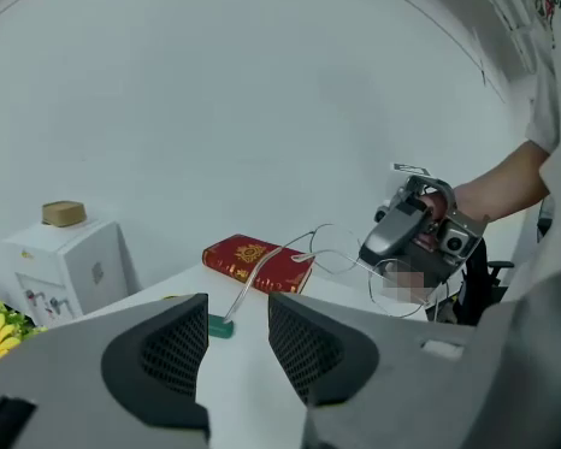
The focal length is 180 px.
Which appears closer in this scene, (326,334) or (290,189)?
(326,334)

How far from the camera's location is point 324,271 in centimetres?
84.3

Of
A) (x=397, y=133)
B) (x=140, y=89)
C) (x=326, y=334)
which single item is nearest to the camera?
(x=326, y=334)

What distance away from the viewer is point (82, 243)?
34.0cm

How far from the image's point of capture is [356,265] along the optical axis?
2.938 ft

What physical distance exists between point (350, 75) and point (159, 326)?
2.927ft

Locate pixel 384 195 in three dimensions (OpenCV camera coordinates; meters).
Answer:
(0.487, -0.123, 0.813)

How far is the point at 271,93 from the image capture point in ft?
1.75

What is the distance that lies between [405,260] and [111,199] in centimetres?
82.7

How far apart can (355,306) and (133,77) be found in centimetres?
96.7

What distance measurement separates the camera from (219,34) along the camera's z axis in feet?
1.33

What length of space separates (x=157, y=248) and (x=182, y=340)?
0.69 meters

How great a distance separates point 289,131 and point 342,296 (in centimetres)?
54.0

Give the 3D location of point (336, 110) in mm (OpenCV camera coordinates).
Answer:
(230, -426, 618)

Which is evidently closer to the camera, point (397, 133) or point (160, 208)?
point (160, 208)

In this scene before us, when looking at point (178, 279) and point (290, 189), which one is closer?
point (178, 279)

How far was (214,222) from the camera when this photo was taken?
0.63 metres

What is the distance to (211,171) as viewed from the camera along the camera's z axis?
56.8 cm

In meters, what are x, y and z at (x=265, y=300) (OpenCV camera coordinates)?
(-0.031, 0.179, 0.419)

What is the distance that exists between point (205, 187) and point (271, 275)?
0.37 metres

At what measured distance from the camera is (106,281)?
0.47 metres

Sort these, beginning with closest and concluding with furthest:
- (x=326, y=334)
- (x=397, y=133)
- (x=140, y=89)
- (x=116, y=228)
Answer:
(x=326, y=334) < (x=140, y=89) < (x=116, y=228) < (x=397, y=133)

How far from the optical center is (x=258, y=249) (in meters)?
0.56
